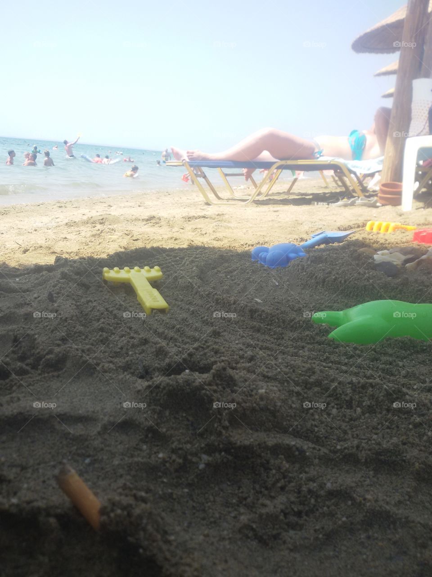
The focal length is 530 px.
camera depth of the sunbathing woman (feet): 12.5
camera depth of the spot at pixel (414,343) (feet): 5.2
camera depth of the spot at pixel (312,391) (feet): 4.6
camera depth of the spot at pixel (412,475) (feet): 4.1
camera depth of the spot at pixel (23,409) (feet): 4.2
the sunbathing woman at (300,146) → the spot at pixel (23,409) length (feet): 10.0
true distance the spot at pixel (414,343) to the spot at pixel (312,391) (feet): 1.3
